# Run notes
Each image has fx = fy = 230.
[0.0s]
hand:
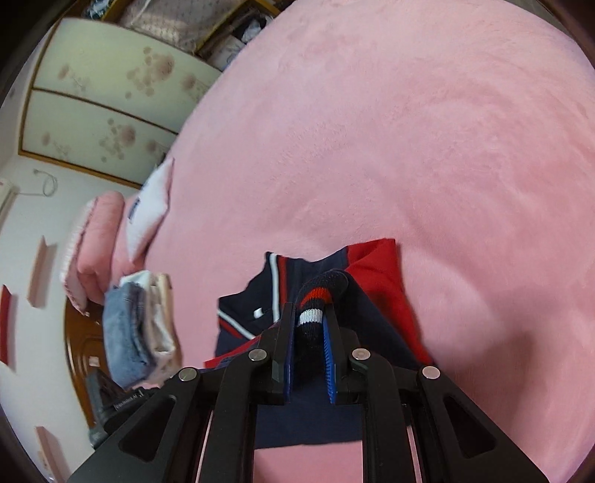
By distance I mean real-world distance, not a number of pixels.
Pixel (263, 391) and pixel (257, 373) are 0.3 inches apart.
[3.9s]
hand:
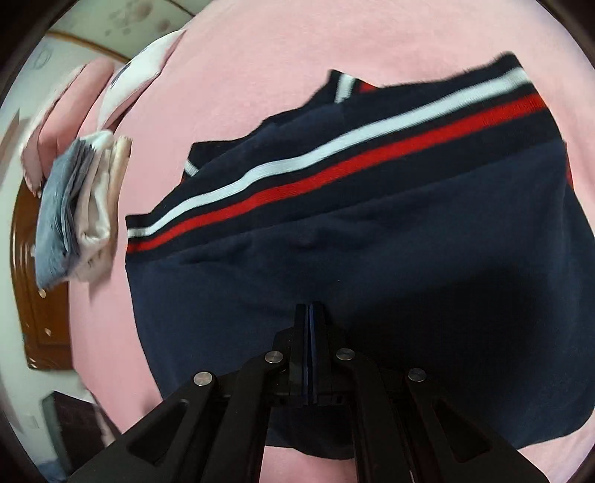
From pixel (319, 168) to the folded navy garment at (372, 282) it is 2.6 inches.
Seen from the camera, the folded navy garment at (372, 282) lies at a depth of 4.2 inches.
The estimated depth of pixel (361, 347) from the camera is 4.2 inches.
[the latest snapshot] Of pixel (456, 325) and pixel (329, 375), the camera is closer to pixel (329, 375).
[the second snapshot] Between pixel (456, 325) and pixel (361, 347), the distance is 2.0 inches.
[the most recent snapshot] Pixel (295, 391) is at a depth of 2.5 inches.
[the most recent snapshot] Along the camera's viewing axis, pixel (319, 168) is 4.7 inches out.
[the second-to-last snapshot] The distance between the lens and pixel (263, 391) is 2.4 inches.
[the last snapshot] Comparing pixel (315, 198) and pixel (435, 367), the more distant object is pixel (315, 198).
